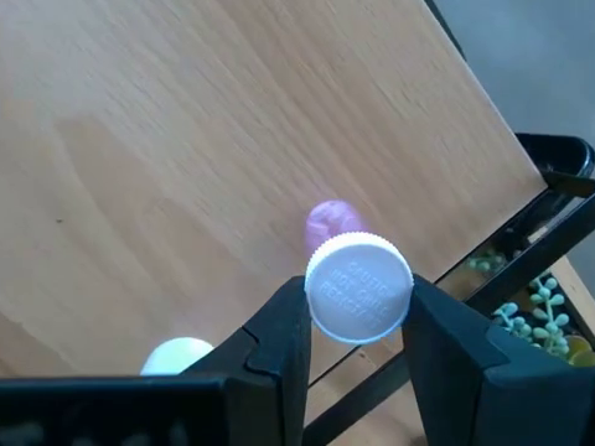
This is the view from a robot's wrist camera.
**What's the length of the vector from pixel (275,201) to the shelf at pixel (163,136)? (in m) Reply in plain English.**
It comes to 0.047 metres.

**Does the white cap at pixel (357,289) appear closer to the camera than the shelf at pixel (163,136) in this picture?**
Yep

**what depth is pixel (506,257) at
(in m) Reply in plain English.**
It's about 0.307 metres away.

